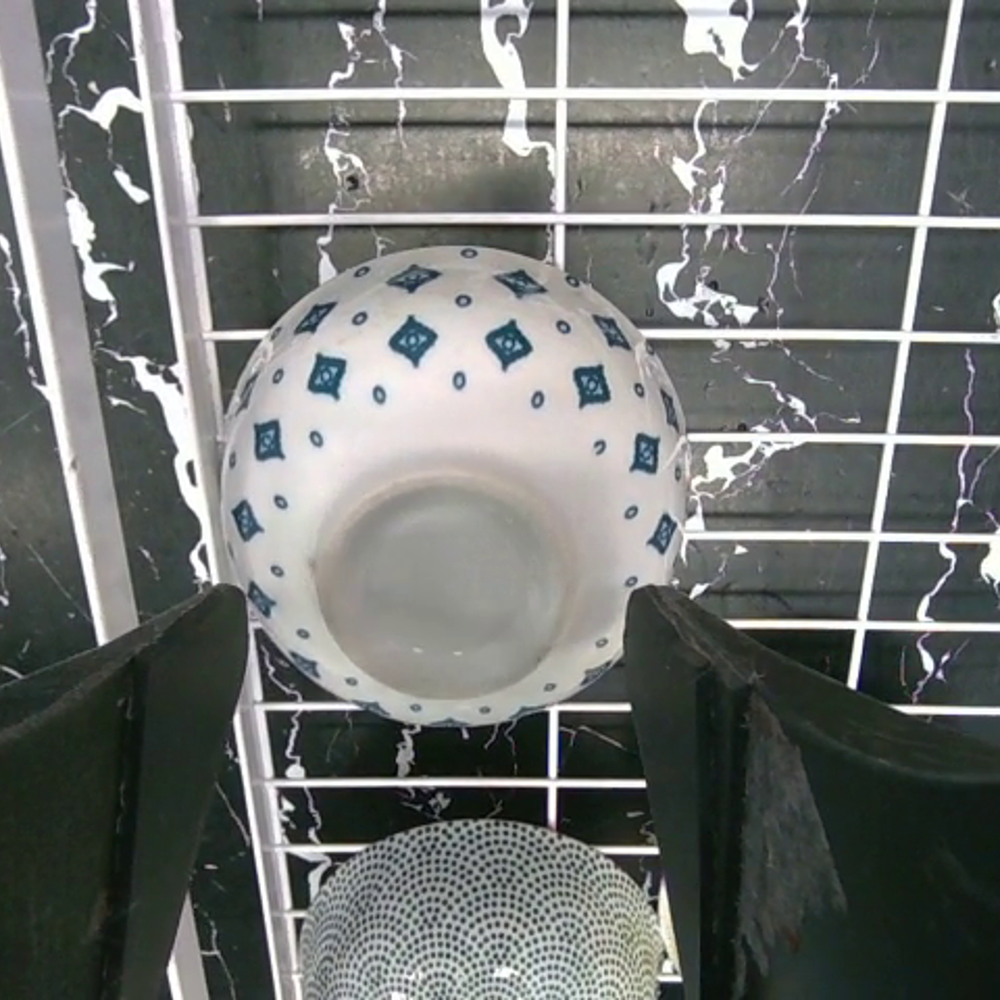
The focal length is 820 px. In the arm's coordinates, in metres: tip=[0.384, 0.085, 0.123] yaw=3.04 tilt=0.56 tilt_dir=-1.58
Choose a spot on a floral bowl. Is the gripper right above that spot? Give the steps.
Floral bowl: at (453, 473)
Going straight down, the gripper lands at: (438, 587)
Offset right in the picture ~ 0.003 m
Offset up in the picture ~ 0.022 m
Picture right, in the arm's axes = (cos(yaw), sin(yaw)) = (cos(3.04), sin(3.04)) = (-0.995, 0.101)
Picture up, in the arm's axes = (-sin(yaw), cos(yaw)) = (-0.101, -0.995)
Move = offset right * picture right + offset up * picture up = 0.003 * (-0.995, 0.101) + 0.022 * (-0.101, -0.995) = (-0.005, -0.022) m
Goal = tip + move = (0.384, 0.085) + (-0.005, -0.022) = (0.379, 0.063) m
Distance to move = sqrt((-0.005)**2 + (-0.022)**2) = 0.023 m
Lined up (within 0.02 m)? 0.023 >= 0.02, so no
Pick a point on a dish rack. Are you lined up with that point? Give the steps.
Dish rack: at (263, 723)
Going straight down, the gripper lands at: (438, 587)
Offset right in the picture ~ -0.055 m
Offset up in the picture ~ -0.070 m
Picture right, in the arm's axes = (cos(yaw), sin(yaw)) = (cos(3.04), sin(3.04)) = (-0.995, 0.101)
Picture up, in the arm's axes = (-sin(yaw), cos(yaw)) = (-0.101, -0.995)
Move = offset right * picture right + offset up * picture up = -0.055 * (-0.995, 0.101) + (-0.070) * (-0.101, -0.995) = (0.062, 0.064) m
Goal = tip + move = (0.384, 0.085) + (0.062, 0.064) = (0.446, 0.149) m
Distance to move = sqrt(0.062**2 + 0.064**2) = 0.089 m
Lined up (within 0.02 m)? 0.089 >= 0.02, so no
